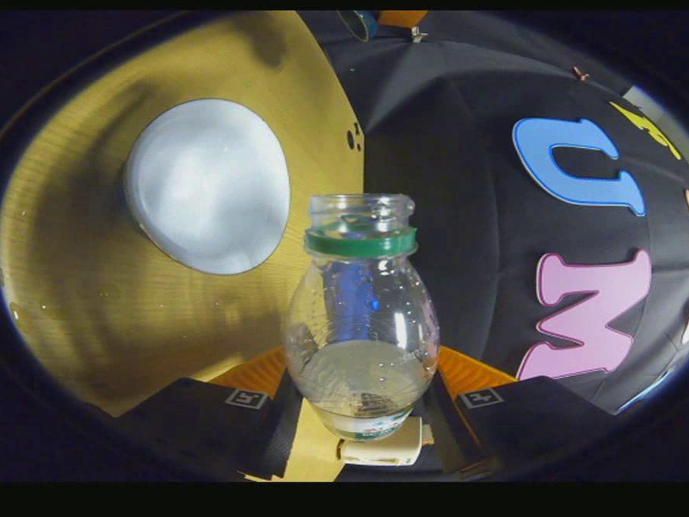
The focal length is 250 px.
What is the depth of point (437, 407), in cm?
8.5
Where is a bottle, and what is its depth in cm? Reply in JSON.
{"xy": [362, 326], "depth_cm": 8.4}
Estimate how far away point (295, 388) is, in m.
0.101
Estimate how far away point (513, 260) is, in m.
0.446
